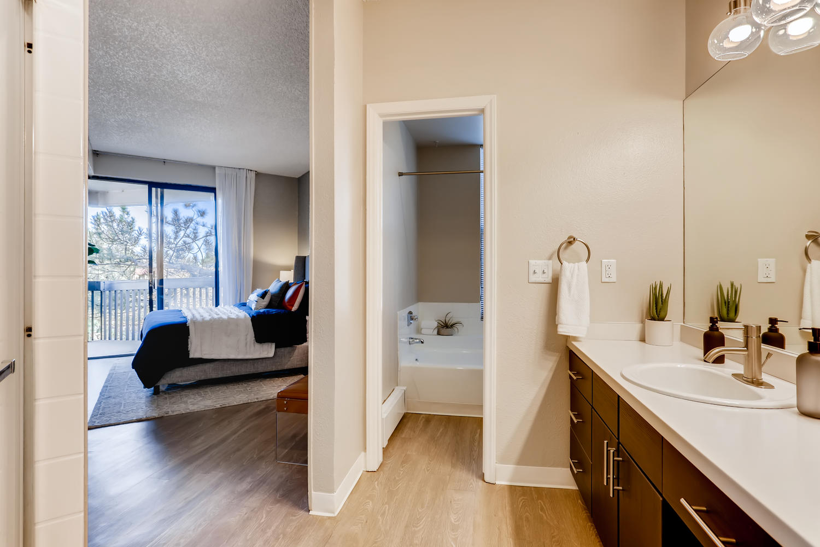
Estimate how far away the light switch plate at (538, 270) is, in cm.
211.1
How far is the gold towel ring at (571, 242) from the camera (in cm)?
206.1
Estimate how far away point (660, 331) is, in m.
1.913
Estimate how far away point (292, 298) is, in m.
4.402
